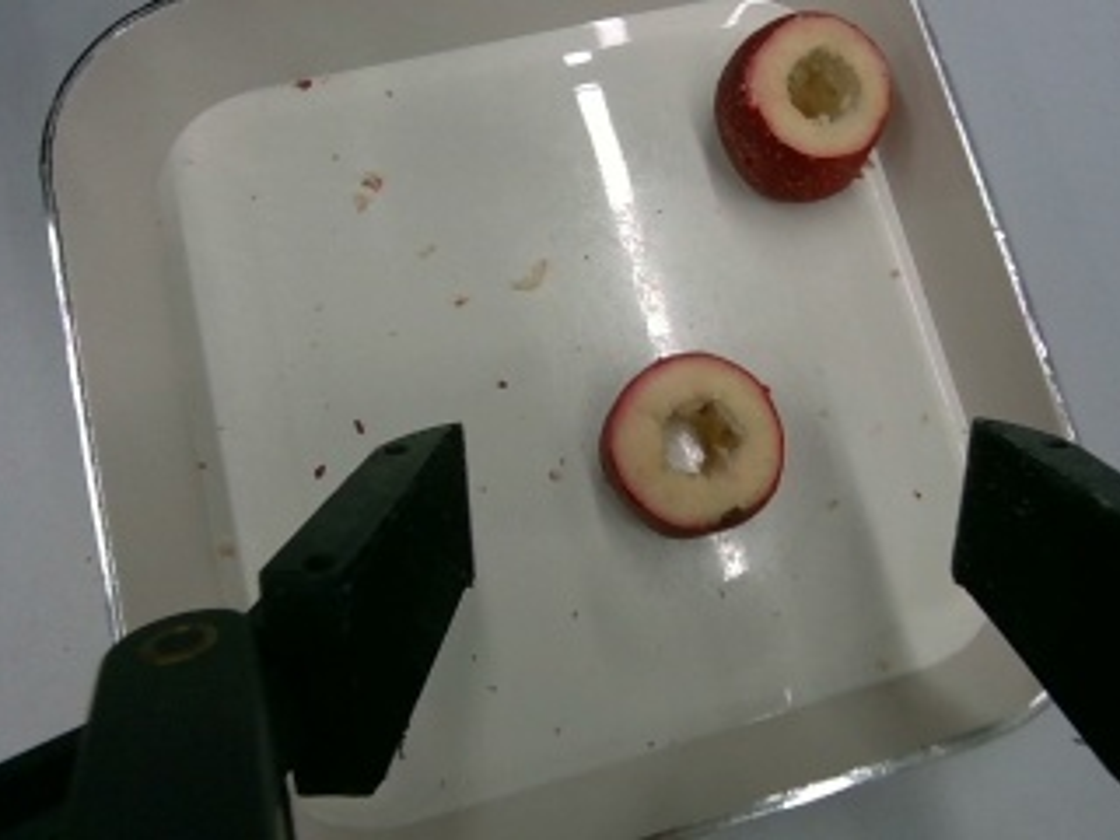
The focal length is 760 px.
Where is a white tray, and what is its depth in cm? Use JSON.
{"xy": [400, 232], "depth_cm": 13.8}
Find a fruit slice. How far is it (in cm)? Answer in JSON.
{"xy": [694, 435], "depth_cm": 12.2}
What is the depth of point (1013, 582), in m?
0.086
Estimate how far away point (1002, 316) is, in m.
0.129
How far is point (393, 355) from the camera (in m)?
0.134
